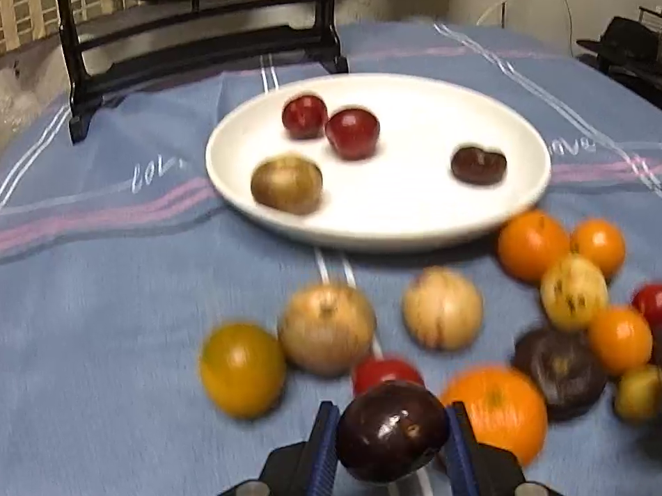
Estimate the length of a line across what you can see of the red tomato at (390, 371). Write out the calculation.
Physical span ≈ 2.5 cm
Edges: (353, 377), (416, 368)
Apparent span = √((416 - 353)² + (377 - 368)²) = 64 px
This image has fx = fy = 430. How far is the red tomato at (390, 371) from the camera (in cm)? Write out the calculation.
Depth = focal length · physical span / apparent span = 430 · 2.5 / 64 = 16.8 cm
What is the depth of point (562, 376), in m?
0.17
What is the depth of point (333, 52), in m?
0.47
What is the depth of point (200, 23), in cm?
87.2
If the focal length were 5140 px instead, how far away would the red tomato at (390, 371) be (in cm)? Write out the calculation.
Depth = focal length · physical span / apparent span = 5140 · 2.5 / 64 = 200.8 cm
